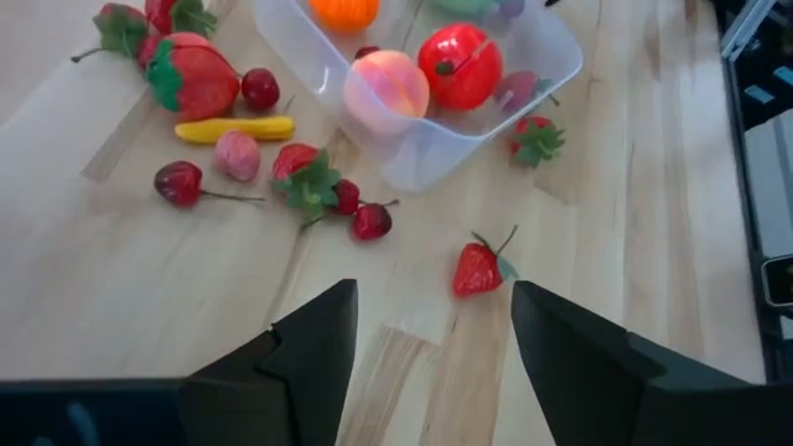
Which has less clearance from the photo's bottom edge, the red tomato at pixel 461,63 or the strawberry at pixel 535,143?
The strawberry.
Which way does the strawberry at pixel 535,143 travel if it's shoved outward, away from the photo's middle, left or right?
Right.
